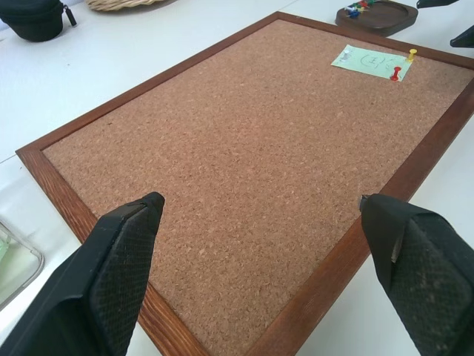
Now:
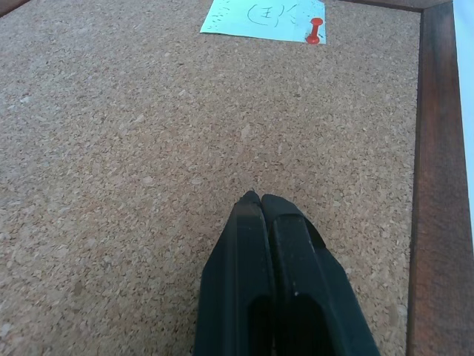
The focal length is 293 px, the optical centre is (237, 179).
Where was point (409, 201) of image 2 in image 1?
[408, 154]
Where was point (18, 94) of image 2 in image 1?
[239, 82]
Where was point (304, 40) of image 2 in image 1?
[388, 77]
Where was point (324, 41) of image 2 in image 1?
[400, 80]
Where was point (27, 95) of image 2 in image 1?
[242, 82]
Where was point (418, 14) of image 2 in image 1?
out of view
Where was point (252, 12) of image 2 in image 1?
[364, 58]
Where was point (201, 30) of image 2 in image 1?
[331, 64]
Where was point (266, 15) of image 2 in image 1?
[372, 62]
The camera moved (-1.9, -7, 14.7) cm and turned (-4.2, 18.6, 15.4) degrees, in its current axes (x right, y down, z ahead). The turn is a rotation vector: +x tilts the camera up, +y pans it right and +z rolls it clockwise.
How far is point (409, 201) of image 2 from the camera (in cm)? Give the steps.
Same point in image 1: (408, 154)
Lens distortion: small
Corrected for the turn = (408, 154) rotated by (4.2, -18.6, -15.4) degrees = (286, 108)
Shift in x = 286 - 409 = -123 px
Pixels from centre = 286 - 237 = 49 px
Depth = (focal length × move right - pixels from centre × move ahead) / shift = (293 × (-1.9) - 49 × 14.7) / (-123) = (-556.7 - 720.3) / (-123) = -1277 / (-123) = 10.4 cm
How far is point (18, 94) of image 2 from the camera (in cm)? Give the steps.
Same point in image 1: (239, 82)
Lens distortion: small
Corrected for the turn = (239, 82) rotated by (4.2, -18.6, -15.4) degrees = (108, 67)
Shift in x = 108 - 18 = 90 px
Pixels from centre = 108 - 237 = -129 px
Depth = (focal length × move right - pixels from centre × move ahead) / shift = (293 × (-1.9) - (-129) × 14.7) / 90 = (-556.7 - (-1896.3)) / 90 = 1339.6 / 90 = 14.9 cm
